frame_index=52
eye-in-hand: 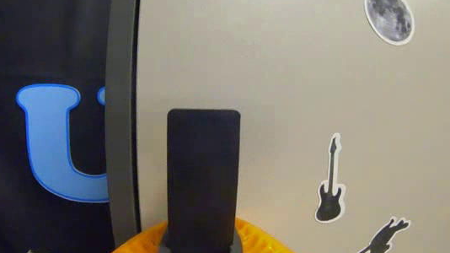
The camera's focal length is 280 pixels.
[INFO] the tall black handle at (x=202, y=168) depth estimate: 0.109 m
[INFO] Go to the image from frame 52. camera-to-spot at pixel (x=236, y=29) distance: 0.143 m
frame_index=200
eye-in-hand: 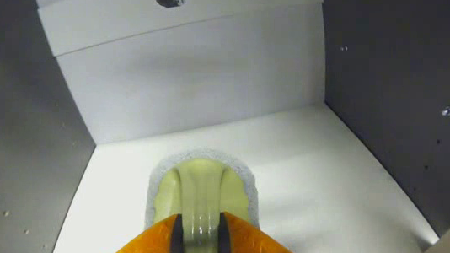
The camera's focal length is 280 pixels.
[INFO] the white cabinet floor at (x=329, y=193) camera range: 0.256 m
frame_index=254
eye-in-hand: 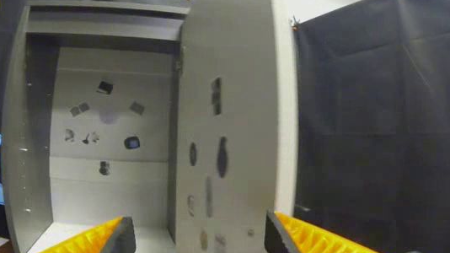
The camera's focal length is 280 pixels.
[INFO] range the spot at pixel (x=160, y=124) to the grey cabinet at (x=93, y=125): 0.208 m
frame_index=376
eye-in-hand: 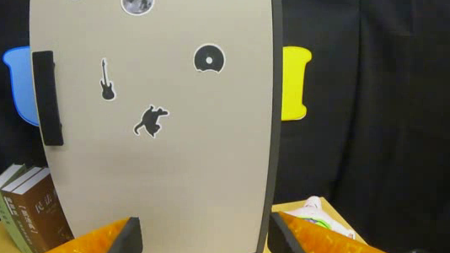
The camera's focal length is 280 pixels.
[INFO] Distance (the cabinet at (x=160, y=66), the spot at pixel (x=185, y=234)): 0.306 m
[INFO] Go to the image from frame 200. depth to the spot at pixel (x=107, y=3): 0.276 m
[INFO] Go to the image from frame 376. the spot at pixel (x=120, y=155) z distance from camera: 0.353 m
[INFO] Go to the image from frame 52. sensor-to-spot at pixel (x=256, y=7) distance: 0.142 m
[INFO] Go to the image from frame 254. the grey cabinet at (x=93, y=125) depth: 0.758 m
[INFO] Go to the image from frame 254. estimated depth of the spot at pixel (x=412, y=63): 0.824 m
